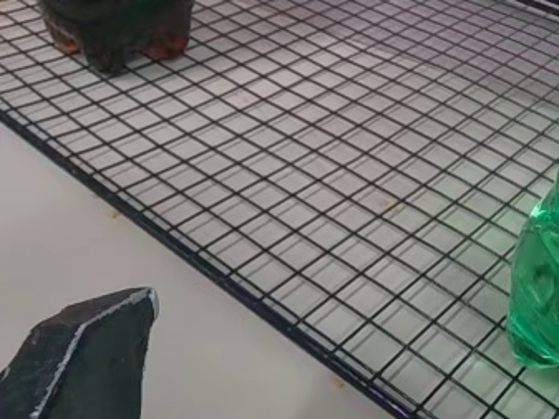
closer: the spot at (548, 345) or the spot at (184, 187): the spot at (548, 345)
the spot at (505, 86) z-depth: 283 mm
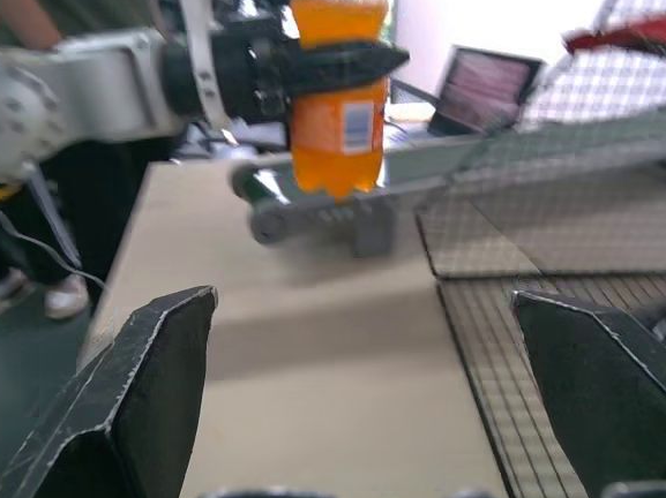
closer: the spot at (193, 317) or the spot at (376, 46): the spot at (193, 317)
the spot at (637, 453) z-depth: 65 mm
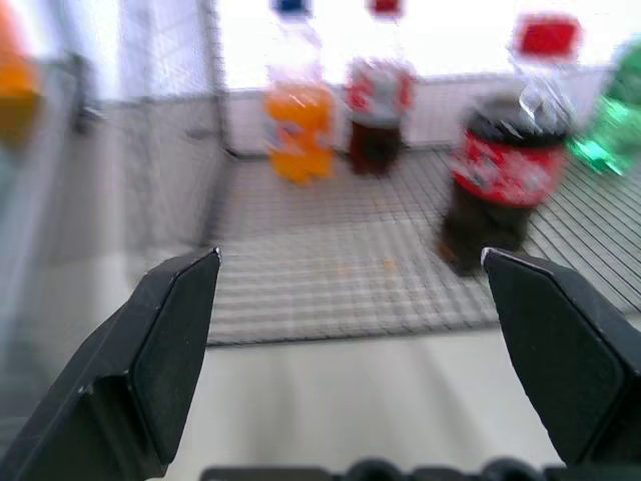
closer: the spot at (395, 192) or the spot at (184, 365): the spot at (184, 365)
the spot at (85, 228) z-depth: 322 mm
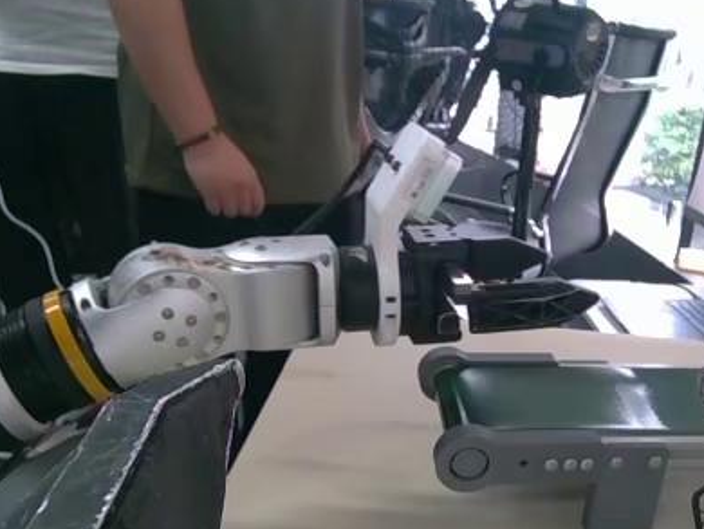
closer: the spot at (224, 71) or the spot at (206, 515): the spot at (206, 515)
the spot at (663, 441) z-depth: 381 mm
